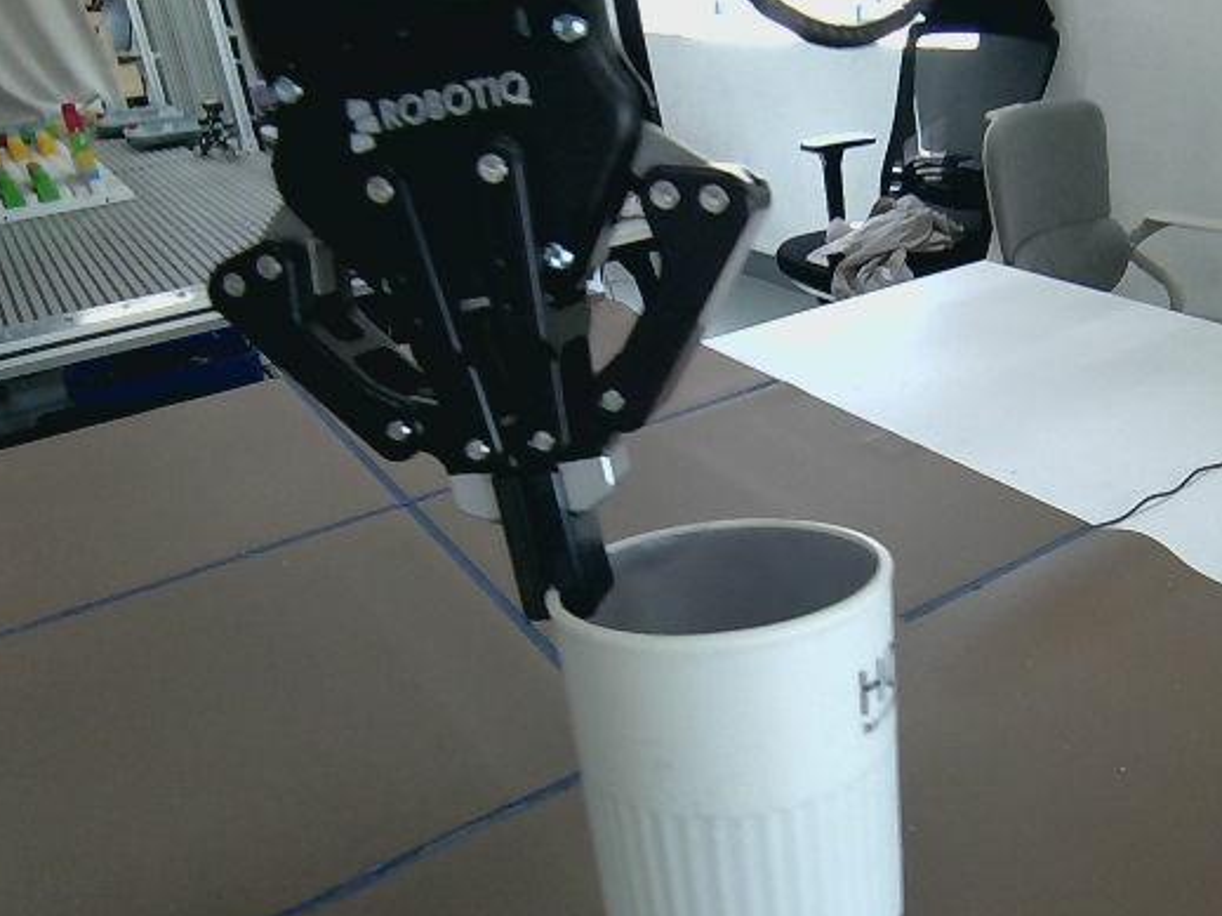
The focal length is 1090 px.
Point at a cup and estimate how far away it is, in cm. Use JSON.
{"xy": [728, 676], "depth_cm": 23.2}
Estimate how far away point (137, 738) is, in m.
0.688
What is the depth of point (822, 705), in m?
0.239
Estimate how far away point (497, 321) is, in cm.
24.1
